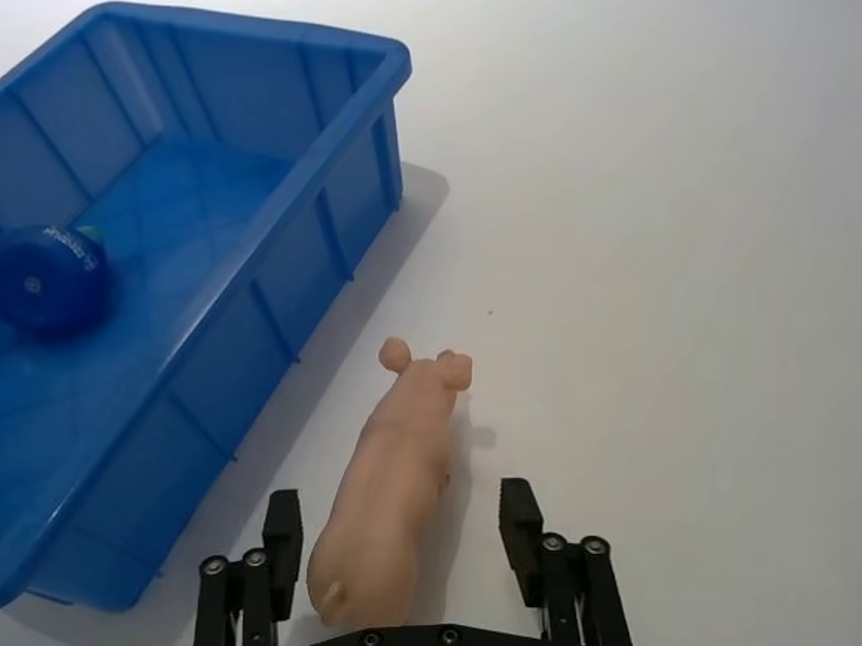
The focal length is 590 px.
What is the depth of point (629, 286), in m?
0.244
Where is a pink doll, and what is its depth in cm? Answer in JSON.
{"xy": [387, 472], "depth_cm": 16.2}
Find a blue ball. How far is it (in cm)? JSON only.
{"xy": [45, 280], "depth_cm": 25.1}
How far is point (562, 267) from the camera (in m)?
0.254
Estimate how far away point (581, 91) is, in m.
0.318
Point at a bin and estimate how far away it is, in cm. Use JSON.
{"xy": [355, 180], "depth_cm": 23.8}
